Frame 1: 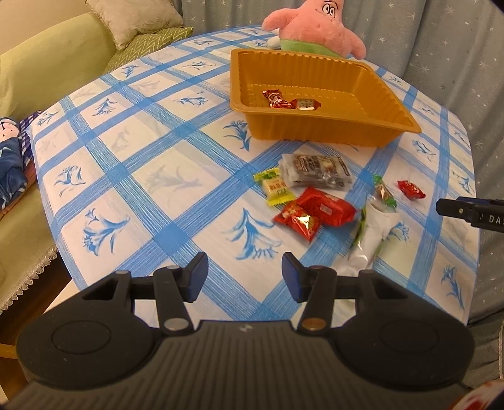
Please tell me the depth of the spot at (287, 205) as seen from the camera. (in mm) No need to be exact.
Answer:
246
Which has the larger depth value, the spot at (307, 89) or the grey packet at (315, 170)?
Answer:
spot at (307, 89)
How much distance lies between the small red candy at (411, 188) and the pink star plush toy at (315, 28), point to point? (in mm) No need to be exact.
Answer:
371
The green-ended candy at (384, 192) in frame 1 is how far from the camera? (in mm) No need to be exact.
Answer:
250
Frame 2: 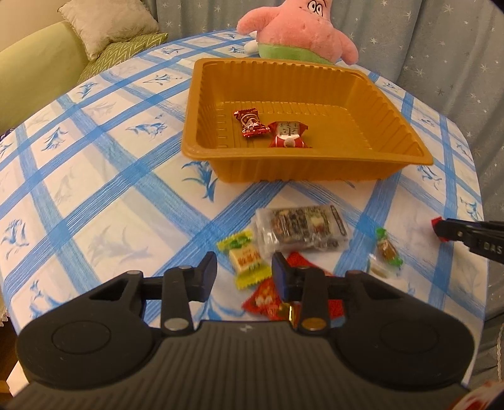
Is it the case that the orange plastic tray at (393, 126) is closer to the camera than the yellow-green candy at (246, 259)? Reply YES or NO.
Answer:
NO.
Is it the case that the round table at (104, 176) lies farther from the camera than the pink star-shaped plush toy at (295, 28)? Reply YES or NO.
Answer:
NO.
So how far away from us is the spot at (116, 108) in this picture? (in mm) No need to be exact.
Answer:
317
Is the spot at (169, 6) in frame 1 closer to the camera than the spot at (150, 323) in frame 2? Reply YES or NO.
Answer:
NO.
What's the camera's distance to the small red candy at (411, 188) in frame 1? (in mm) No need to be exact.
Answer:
259
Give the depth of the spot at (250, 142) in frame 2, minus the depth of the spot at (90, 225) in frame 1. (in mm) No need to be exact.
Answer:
64
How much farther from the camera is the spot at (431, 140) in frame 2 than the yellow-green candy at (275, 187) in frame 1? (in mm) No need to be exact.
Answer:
104
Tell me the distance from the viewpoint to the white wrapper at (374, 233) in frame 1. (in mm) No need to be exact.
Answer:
206
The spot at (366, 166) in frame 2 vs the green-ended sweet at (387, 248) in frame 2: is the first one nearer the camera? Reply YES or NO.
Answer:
NO.
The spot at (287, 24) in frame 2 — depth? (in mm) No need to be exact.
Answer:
325
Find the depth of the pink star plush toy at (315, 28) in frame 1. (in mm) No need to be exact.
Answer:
379
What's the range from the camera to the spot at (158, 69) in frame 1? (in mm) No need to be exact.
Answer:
437
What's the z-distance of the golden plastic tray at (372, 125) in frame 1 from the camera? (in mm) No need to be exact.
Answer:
256
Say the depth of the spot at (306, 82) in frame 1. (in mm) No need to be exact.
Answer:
399
